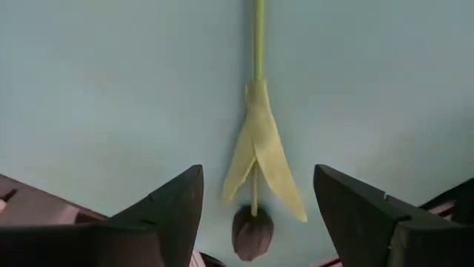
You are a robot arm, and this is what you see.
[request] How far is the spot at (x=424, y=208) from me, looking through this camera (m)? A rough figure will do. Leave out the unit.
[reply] 0.19
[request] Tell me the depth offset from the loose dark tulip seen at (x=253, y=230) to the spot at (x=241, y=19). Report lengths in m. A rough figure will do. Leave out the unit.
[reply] -0.09
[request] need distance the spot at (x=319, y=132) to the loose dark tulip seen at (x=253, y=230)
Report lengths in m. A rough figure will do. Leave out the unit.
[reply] 0.11
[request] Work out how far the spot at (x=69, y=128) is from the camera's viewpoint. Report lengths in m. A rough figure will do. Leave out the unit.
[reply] 0.18
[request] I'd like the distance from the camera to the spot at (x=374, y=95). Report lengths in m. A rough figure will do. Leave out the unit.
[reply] 0.14
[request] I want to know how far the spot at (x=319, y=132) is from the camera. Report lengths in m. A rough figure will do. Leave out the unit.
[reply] 0.16
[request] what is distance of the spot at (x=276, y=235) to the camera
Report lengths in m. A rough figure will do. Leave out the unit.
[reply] 0.24
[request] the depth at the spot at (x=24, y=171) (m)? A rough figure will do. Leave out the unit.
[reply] 0.22
